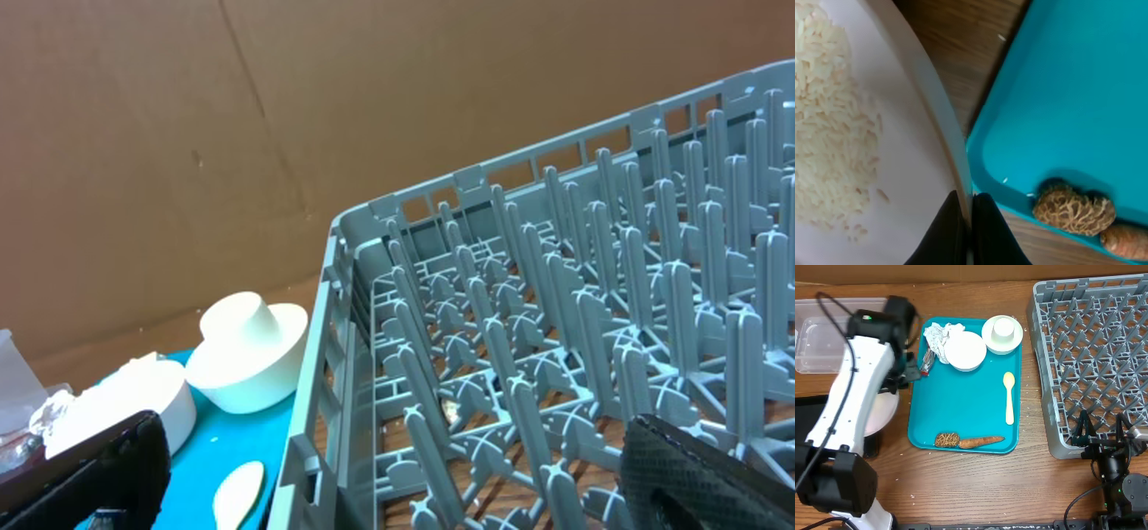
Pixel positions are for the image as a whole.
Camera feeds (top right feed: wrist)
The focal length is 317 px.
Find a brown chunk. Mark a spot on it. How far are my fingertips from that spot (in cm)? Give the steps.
Where the fingertips would meet: at (966, 206), depth ≈ 9.5 cm
Brown chunk: at (1074, 208), depth ≈ 25.5 cm
Ahead = object depth - fingertip depth = 25.5 - 9.5 = 16.0 cm
Right of the fingertips ≈ 8.6 cm
Down from the fingertips ≈ 5.9 cm
Distance = sqrt(ahead^2 + right^2 + down^2) = sqrt(16.0^2 + 8.6^2 + 5.9^2) = 19.1 cm
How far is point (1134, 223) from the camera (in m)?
0.28
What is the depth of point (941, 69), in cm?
25.5
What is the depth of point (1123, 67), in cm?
23.3
